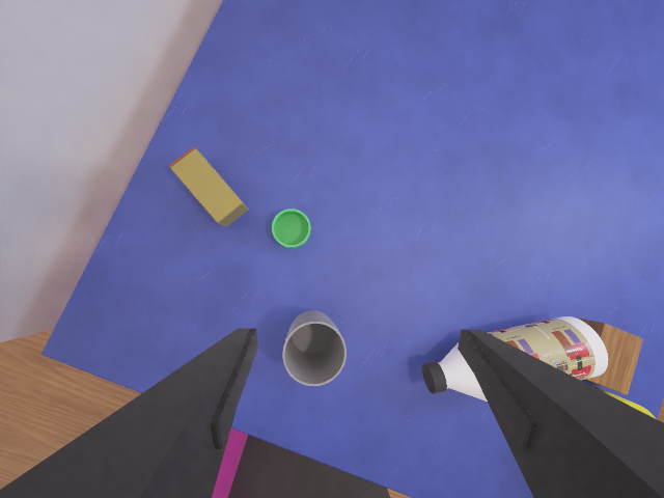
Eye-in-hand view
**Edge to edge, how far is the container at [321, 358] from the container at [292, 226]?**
7cm

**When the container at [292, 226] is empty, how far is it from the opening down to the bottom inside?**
2cm

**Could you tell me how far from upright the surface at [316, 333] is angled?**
90°

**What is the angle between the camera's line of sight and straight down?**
6°

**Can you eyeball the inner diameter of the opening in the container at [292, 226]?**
4cm

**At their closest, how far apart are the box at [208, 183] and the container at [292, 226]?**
3cm

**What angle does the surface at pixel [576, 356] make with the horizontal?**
9°

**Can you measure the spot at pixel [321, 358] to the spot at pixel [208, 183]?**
22cm

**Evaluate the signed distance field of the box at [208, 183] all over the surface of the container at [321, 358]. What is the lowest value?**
13cm

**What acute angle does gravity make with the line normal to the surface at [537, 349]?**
33°

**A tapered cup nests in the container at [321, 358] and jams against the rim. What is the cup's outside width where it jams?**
5cm

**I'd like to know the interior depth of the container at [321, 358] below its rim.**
8cm

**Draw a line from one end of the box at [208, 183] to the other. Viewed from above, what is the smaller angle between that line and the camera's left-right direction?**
50°

